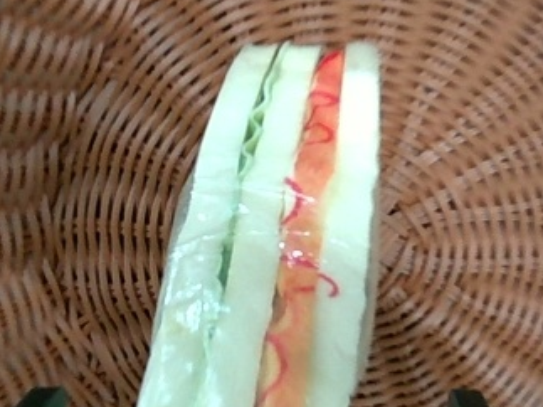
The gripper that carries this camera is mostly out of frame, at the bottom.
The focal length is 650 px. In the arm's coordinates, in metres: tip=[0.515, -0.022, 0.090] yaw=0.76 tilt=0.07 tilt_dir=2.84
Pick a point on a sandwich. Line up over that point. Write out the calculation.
Sandwich: pixel (263, 352)
Where the gripper would land: (262, 400)
Gap right in the image: about 0.002 m
Gap up in the image: about 0.018 m
Image right, in the arm's axes = (cos(yaw), sin(yaw)) = (cos(0.76), sin(0.76)) = (0.725, 0.689)
Image up, in the arm's axes = (-sin(yaw), cos(yaw)) = (-0.689, 0.725)
Move = gap right * image right + gap up * image up = 0.002 * (0.725, 0.689) + 0.018 * (-0.689, 0.725) = (-0.011, 0.014) m
Goal = tip + move = (0.515, -0.022) + (-0.011, 0.014) = (0.504, -0.008) m
Distance to move = sqrt((-0.011)^2 + 0.014^2) = 0.018 m
Lined up to begin with (within 0.02 m)? 0.018 < 0.02, so yes
